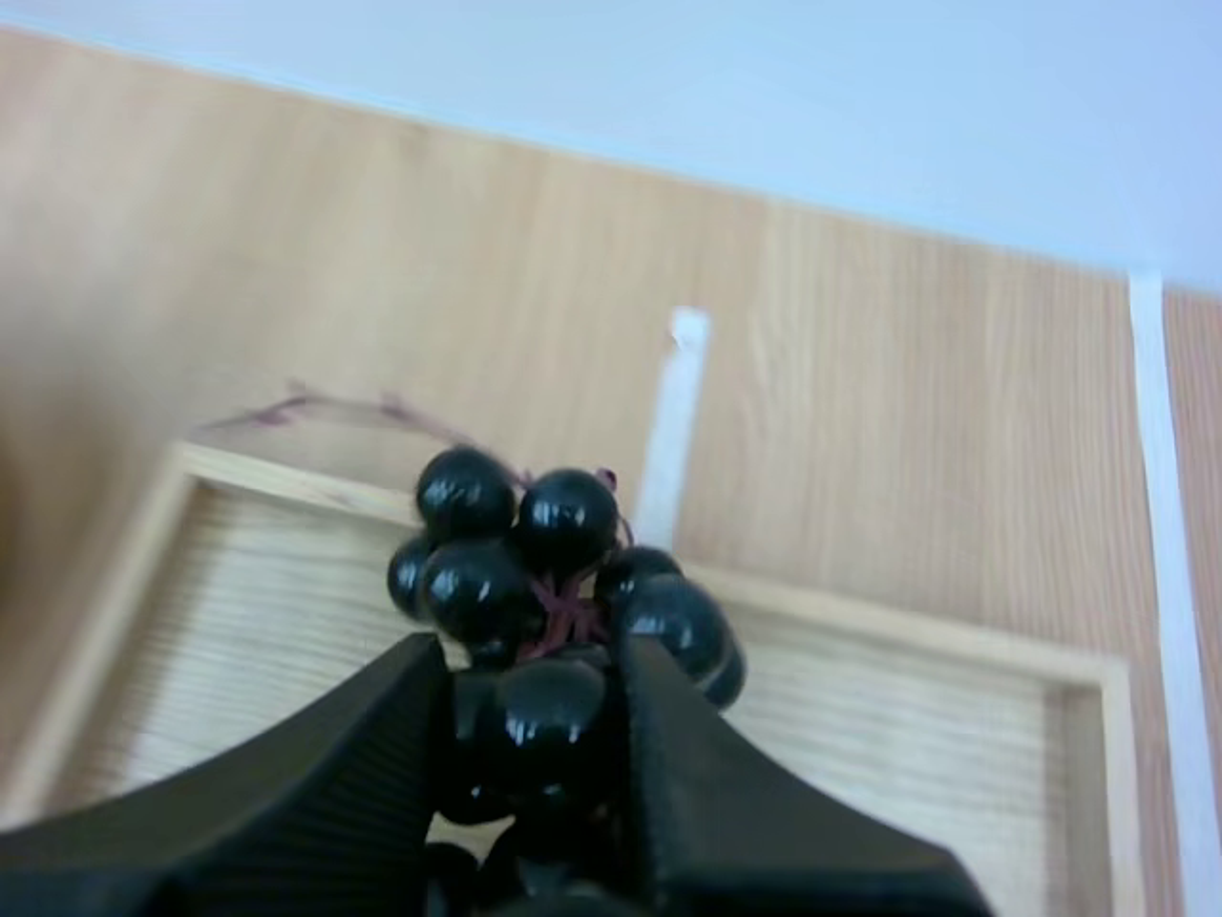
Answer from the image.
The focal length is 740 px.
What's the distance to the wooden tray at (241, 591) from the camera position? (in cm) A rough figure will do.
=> 20 cm
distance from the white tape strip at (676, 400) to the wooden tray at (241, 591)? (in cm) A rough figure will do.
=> 14 cm
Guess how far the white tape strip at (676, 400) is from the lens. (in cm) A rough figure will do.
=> 24 cm
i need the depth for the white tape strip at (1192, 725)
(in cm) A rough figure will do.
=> 21 cm
